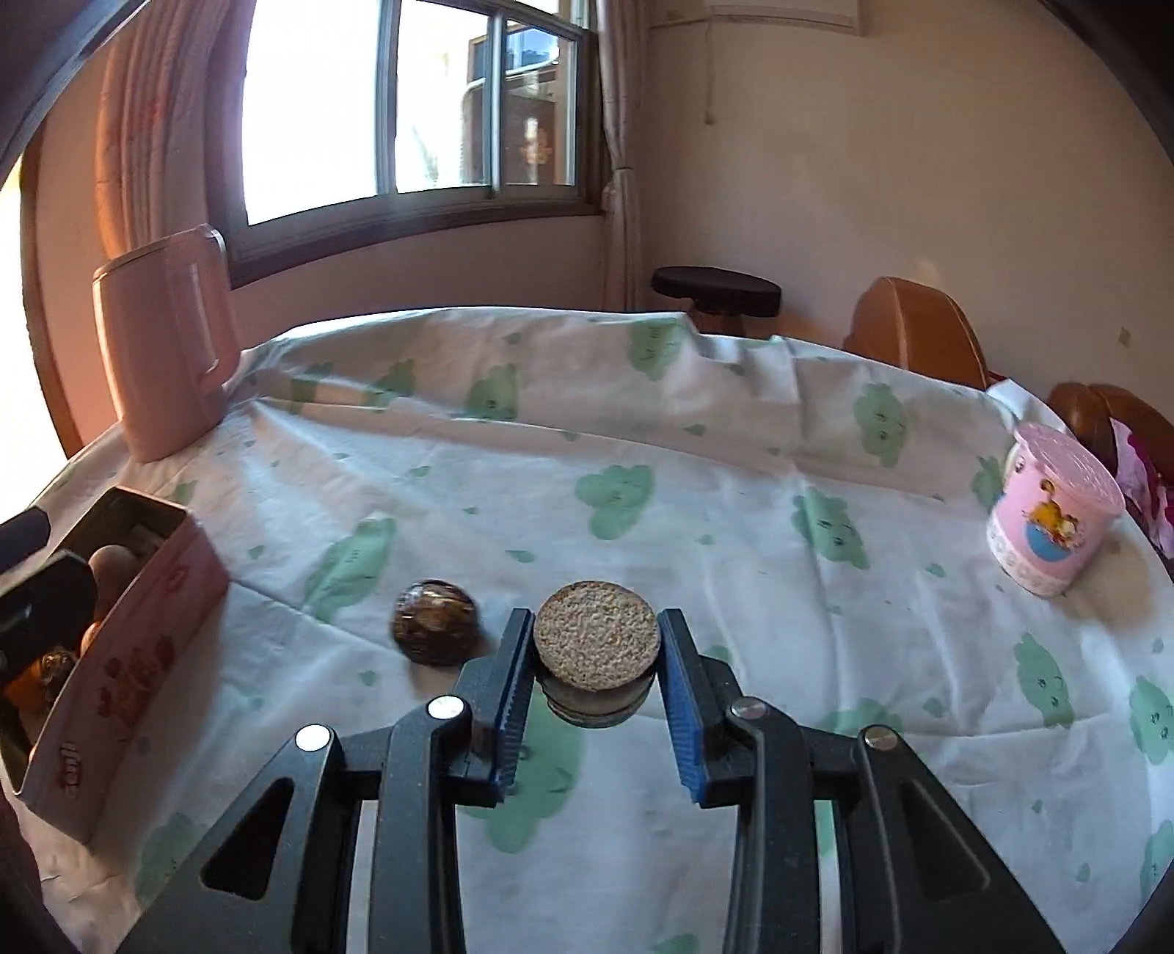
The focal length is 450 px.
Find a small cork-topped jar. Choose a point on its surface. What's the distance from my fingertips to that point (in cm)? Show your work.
Where the fingertips would meet: at (595, 629), depth ≈ 12.9 cm
Small cork-topped jar: at (596, 637), depth ≈ 10.5 cm
Ahead = object depth − fingertip depth = 10.5 − 12.9 = -2.4 cm
Right of the fingertips ≈ 0.0 cm
Down from the fingertips ≈ -0.5 cm
Distance = √(ahead² + right² + down²) = √((-2.4)² + 0.0² + (-0.5)²) = 2.5 cm
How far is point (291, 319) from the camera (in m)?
0.95
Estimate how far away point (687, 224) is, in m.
2.01
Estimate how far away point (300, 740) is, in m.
0.06
